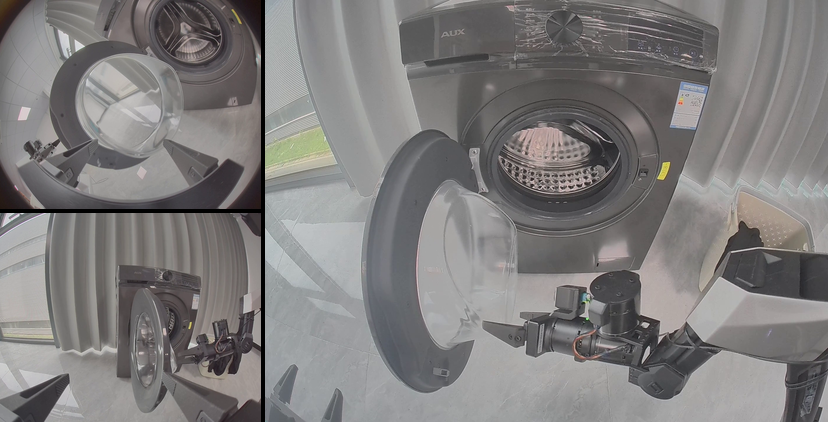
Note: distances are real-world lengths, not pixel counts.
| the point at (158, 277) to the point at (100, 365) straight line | 901 mm |
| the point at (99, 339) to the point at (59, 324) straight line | 477 mm |
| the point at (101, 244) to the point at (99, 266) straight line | 230 mm |
